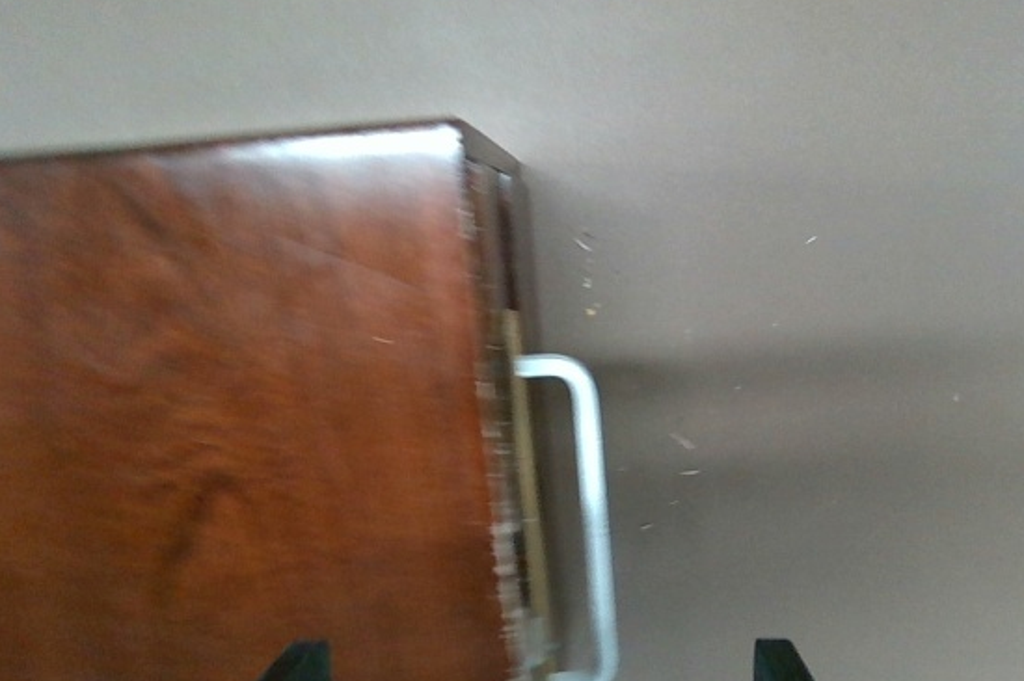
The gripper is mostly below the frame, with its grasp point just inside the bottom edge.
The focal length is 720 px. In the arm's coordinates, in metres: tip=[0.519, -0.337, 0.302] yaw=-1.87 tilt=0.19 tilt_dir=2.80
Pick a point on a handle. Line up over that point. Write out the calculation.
Handle: at (581, 384)
Where the gripper would land: (571, 362)
Gap right in the picture ≈ 0.009 m
Gap up in the picture ≈ 0.023 m (measured parallel to the ground, though from here the point appears below the landing spot)
Picture right, in the arm's axes = (cos(yaw), sin(yaw)) = (cos(-1.87), sin(-1.87)) = (-0.295, -0.956)
Picture up, in the arm's axes = (-sin(yaw), cos(yaw)) = (0.956, -0.295)
Move = gap right × picture right + gap up × picture up = 0.009 × (-0.295, -0.956) + 0.023 × (0.956, -0.295) = (0.019, -0.015) m
New position = tip + move = (0.519, -0.337) + (0.019, -0.015) = (0.538, -0.352) m
Distance to move = √(0.019² + (-0.015)²) = 0.024 m
Lined up before the move (within 0.02 m)? 0.024 ≥ 0.02, so no
